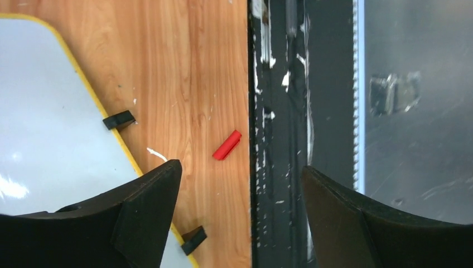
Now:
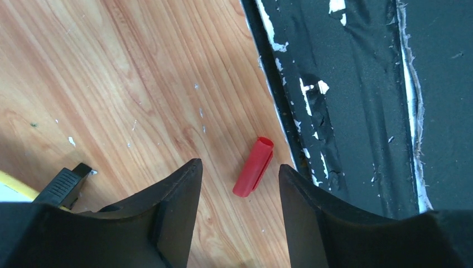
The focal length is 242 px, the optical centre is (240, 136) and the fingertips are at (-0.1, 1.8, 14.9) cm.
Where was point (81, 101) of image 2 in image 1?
[153, 83]
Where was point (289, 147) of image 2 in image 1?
[248, 141]
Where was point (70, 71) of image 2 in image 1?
[157, 67]
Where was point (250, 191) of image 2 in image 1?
[221, 157]
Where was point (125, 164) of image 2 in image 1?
[157, 124]
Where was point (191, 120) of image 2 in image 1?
[205, 111]
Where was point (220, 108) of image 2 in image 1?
[221, 109]
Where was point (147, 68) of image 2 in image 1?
[195, 79]
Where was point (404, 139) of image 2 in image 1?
[304, 154]
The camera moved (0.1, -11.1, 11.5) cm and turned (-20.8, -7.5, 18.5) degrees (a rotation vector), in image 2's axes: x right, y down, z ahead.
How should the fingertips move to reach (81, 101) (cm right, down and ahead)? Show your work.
In image 1: (153, 83)
Lens distortion: small
Without the rotation = (153, 83) rotated by (20.8, 7.5, -18.5) degrees = (150, 15)
Parallax in y = 15 - 101 = -86 px
Pixels from centre = 15 - 136 = -121 px
Depth = (focal length * move down - pixels from centre * move ahead) / parallax = (242 * (-11.1) - (-121) * 11.5) / (-86) = (-2686.2 - (-1391.5)) / (-86) = -1294.7 / (-86) = 15.1 cm
Right of the camera: about -10.1 cm
Down from the camera: about -2.2 cm
Offset = (right, down, depth) - fingertips = (-10.1, -2.2, 15.1) - (-0.1, 1.8, 14.9) = (-10.0, -4.0, 0.2) cm
Between the fingers? no
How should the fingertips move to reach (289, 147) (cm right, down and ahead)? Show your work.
In image 1: (248, 141)
Lens distortion: small
Without the rotation = (248, 141) rotated by (20.8, 7.5, -18.5) degrees = (268, 42)
Parallax in y = 42 - 147 = -105 px
Pixels from centre = 42 - 136 = -94 px
Depth = (focal length * move down - pixels from centre * move ahead) / parallax = (242 * (-11.1) - (-94) * 11.5) / (-105) = (-2686.2 - (-1081)) / (-105) = -1605.2 / (-105) = 15.3 cm
Right of the camera = (x - centre x) * depth / focal length = (289 - 240) * 15.3 / 242 = 3.1 cm
Down from the camera = (y - centre y) * depth / focal length = (147 - 136) * 15.3 / 242 = 0.7 cm
Offset = (right, down, depth) - fingertips = (3.1, 0.7, 15.3) - (-0.1, 1.8, 14.9) = (3.2, -1.1, 0.4) cm
Between the fingers? maybe
